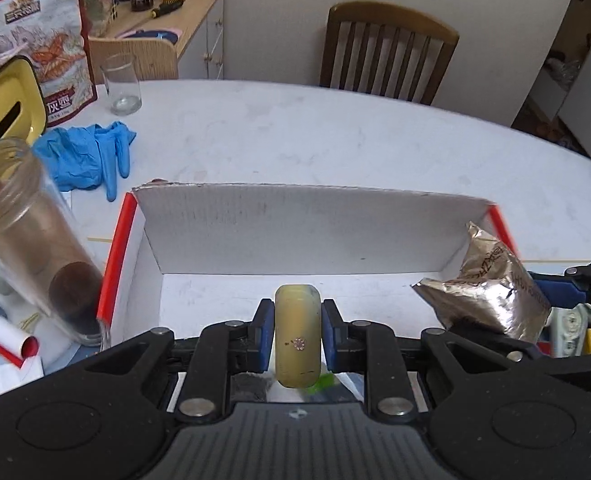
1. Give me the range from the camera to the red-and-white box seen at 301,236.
0.265 m
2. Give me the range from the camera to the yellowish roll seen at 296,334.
0.148 m
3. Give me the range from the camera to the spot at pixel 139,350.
0.089 m
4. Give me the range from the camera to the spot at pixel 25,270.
0.148 m
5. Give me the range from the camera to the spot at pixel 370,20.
0.872 m
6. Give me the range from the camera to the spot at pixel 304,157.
0.406 m
